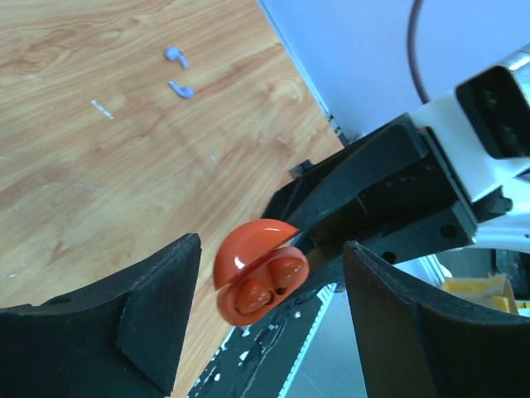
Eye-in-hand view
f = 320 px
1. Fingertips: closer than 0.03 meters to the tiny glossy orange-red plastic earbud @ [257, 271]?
yes
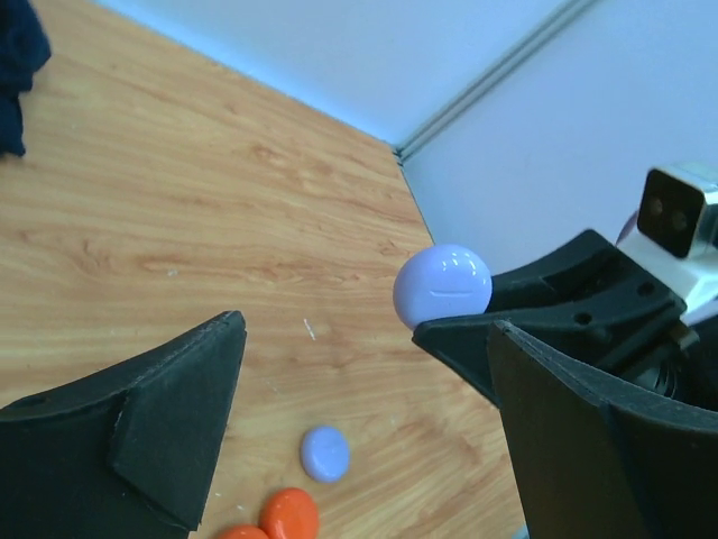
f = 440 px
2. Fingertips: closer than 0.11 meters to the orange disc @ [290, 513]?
no
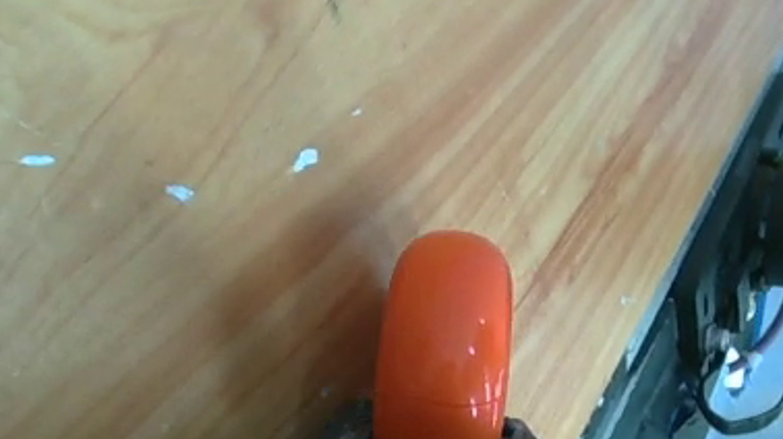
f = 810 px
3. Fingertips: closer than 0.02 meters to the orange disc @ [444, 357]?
no
